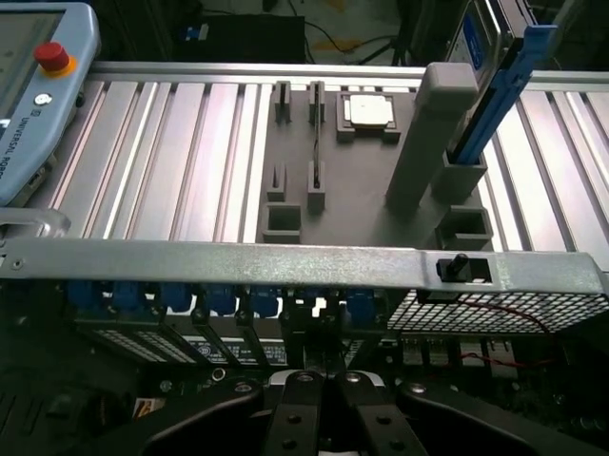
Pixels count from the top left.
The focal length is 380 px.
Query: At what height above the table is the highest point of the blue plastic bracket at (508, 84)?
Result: 16.4 cm
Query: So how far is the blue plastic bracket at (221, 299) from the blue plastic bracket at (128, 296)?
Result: 4.1 cm
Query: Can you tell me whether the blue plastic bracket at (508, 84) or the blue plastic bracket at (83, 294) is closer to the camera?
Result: the blue plastic bracket at (83, 294)
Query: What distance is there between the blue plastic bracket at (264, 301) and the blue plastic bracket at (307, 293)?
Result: 2.0 cm
